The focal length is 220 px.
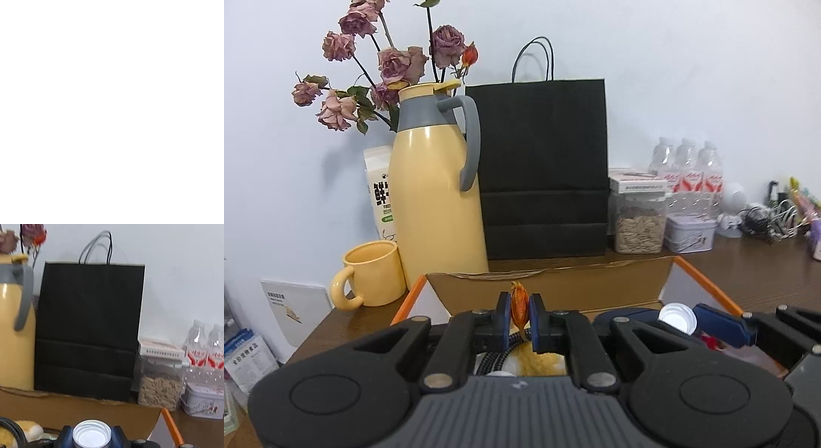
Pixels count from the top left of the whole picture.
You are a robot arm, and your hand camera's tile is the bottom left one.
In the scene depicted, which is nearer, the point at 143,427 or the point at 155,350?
the point at 143,427

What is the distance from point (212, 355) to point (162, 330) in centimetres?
15.6

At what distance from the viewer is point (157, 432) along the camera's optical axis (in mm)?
298

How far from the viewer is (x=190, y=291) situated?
58.5 centimetres

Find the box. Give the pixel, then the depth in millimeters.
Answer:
(92, 410), 321 millimeters

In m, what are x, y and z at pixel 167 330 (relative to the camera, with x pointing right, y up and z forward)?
(0.155, 0.019, 0.600)

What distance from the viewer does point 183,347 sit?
1.923ft

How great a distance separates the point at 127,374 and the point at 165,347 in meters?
0.109

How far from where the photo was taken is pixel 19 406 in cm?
32.5

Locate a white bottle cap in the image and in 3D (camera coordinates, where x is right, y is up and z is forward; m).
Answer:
(92, 436), at (-0.011, -0.058, 0.116)

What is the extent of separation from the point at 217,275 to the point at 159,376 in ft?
1.156

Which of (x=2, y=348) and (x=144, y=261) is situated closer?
(x=2, y=348)

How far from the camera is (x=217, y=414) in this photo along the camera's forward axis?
464mm

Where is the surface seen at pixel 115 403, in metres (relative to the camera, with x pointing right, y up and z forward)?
(0.006, -0.101, 0.318)

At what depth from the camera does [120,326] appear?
19.51 inches

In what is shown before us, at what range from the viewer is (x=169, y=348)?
18.19 inches

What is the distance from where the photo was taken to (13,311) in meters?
0.388

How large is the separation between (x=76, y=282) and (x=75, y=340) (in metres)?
0.141

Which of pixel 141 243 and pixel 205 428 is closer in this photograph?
pixel 205 428
